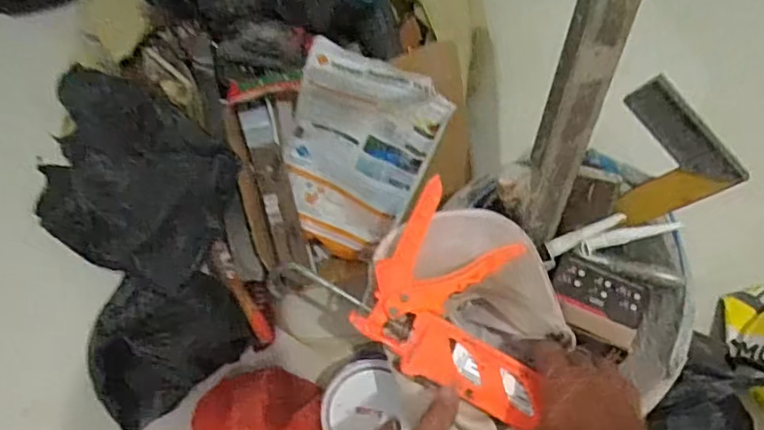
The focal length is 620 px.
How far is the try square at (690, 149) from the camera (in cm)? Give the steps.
Endpoints: (633, 90), (714, 195)
Physical size: about 12.6 cm
Apparent size = sqrt((714 - 633)^2 + (195 - 90)^2) = 133 px
Depth = focal length * physical size / apparent size = 620 * 12.6 / 133 = 58.7 cm
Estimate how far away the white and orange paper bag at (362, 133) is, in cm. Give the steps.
Endpoints: (344, 47), (344, 258)
Physical size: about 23.1 cm
Apparent size = 258 - 47 = 211 px
Depth = focal length * physical size / apparent size = 620 * 23.1 / 211 = 67.9 cm
